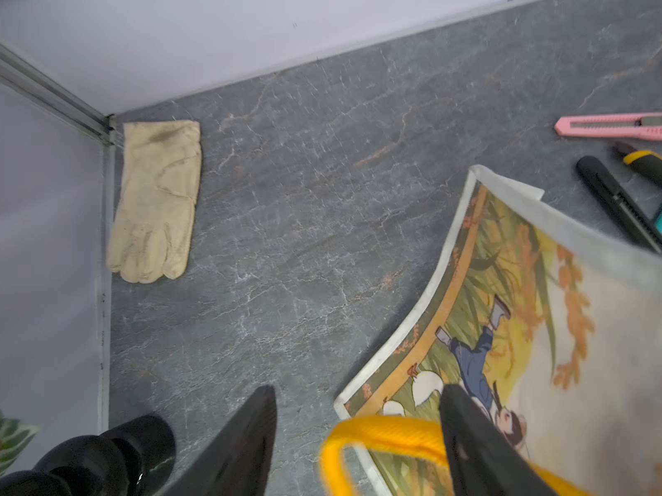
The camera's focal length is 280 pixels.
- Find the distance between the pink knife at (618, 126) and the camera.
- 34.6 centimeters
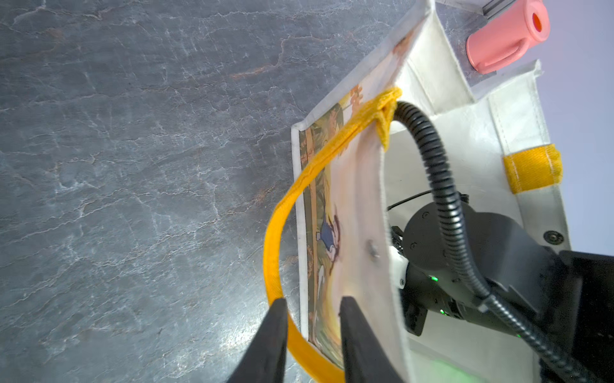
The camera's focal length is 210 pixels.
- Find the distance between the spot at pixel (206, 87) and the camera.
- 29.9 centimeters
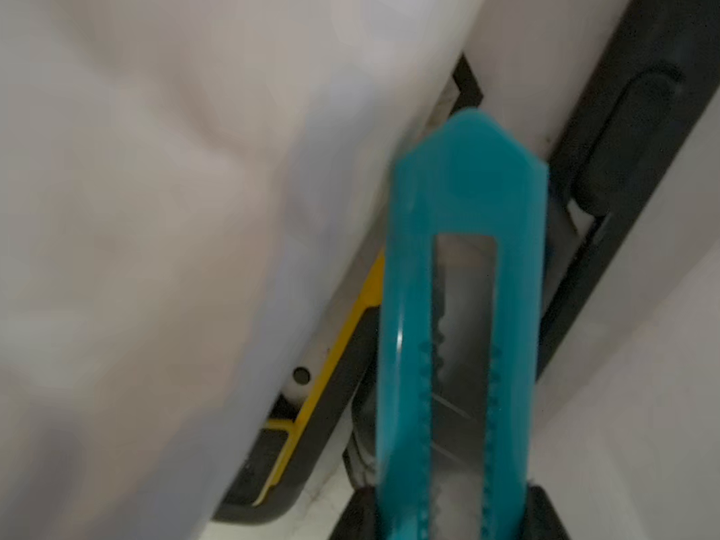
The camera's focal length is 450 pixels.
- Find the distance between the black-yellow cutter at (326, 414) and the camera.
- 14.4 centimeters
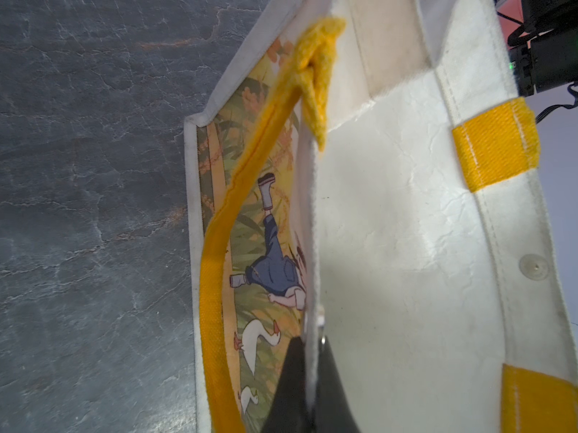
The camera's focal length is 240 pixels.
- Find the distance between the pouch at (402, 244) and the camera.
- 18.8 centimeters
